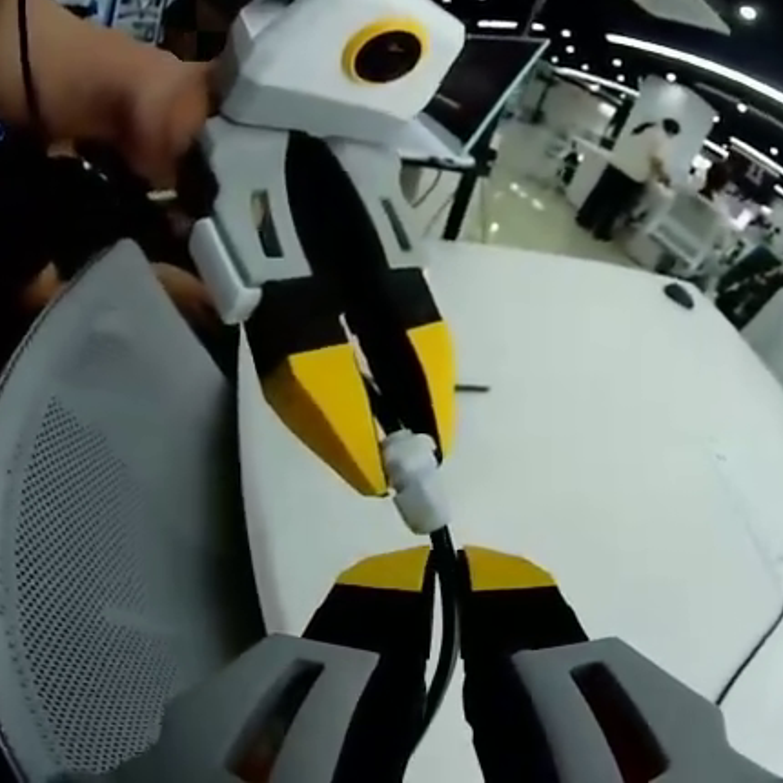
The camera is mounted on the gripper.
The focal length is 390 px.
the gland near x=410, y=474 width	1.5 cm
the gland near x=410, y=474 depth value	10.8 cm
